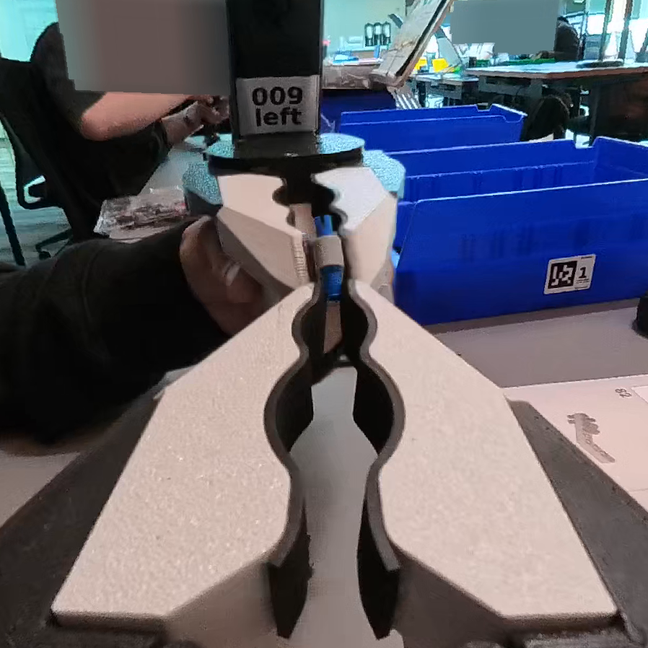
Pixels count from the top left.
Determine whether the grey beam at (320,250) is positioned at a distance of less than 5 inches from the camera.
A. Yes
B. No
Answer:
B
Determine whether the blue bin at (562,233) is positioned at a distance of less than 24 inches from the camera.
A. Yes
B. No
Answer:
A
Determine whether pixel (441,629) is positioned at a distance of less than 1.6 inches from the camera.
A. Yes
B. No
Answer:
B
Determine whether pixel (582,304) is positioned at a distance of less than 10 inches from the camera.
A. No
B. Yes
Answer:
A
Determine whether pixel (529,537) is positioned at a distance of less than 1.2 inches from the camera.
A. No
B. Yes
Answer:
A
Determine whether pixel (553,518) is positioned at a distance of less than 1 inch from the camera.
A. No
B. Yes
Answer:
A
